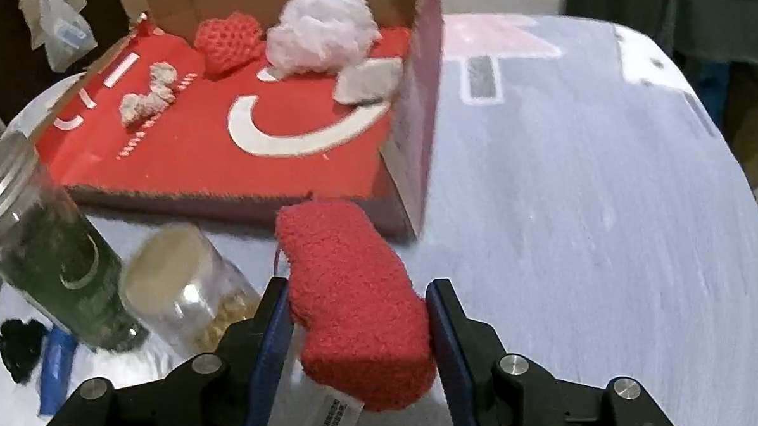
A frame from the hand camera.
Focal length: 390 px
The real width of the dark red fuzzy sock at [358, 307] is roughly 35 millimeters.
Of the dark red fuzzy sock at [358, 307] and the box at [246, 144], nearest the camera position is the dark red fuzzy sock.
